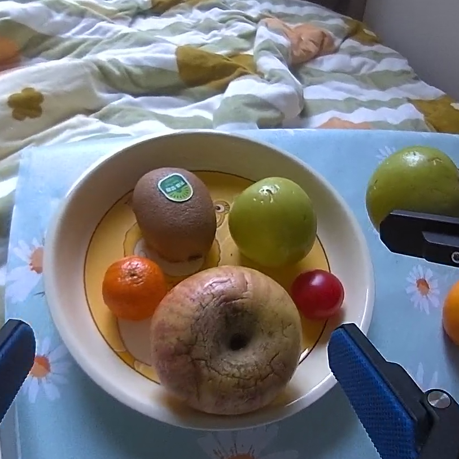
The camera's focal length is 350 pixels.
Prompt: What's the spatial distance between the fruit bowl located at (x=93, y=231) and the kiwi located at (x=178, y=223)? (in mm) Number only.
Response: 61

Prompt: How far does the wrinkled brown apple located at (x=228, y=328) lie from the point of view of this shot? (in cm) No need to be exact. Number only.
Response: 14

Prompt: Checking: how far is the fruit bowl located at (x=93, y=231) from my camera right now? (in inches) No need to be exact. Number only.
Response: 9

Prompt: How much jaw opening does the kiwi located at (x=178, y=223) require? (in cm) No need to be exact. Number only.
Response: 5

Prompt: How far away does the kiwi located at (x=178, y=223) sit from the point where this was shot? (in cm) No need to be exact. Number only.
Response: 20

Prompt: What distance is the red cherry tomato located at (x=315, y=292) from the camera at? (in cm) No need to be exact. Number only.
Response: 19

